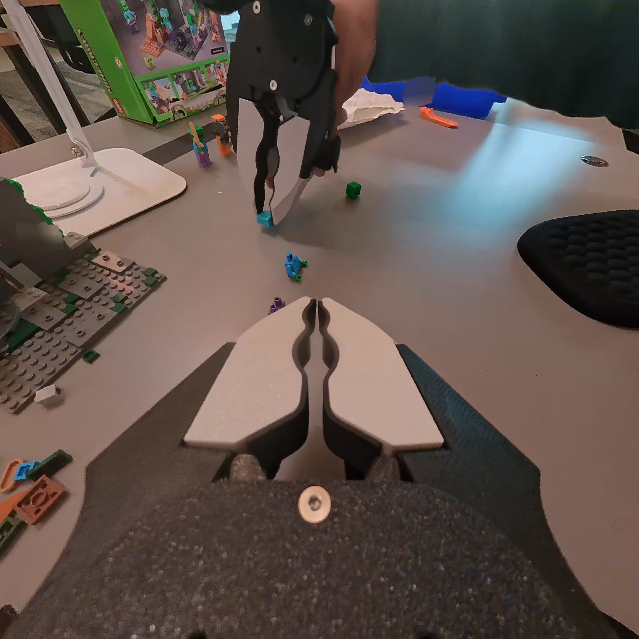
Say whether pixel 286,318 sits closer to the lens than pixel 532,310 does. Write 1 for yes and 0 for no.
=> 1
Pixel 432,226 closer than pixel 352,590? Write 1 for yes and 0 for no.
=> 0
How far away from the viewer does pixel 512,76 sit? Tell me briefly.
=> The camera is separated from pixel 512,76 by 0.226 metres.
